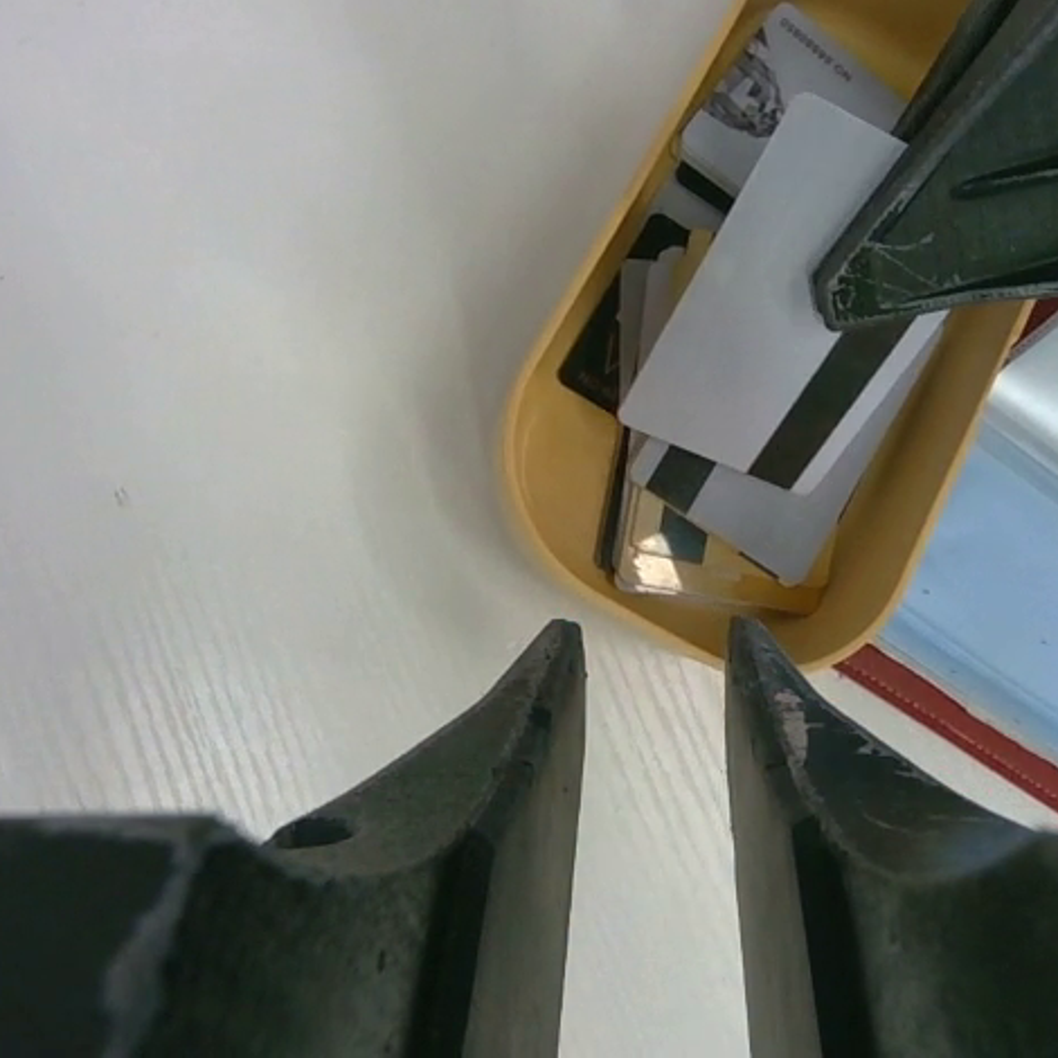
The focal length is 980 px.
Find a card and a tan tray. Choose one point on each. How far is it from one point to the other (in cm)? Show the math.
Card: at (759, 388), depth ≈ 22.2 cm
Tan tray: at (885, 39), depth ≈ 27.4 cm
Difference across the image ≈ 11.4 cm
Depth difference = 27.4 - 22.2 = 5.2 cm
Total distance = √(difference across the image² + depth difference²) = √(11.4² + 5.2²) = 12.5 cm
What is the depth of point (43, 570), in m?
0.22
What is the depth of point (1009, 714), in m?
0.27
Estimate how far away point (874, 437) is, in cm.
25.7
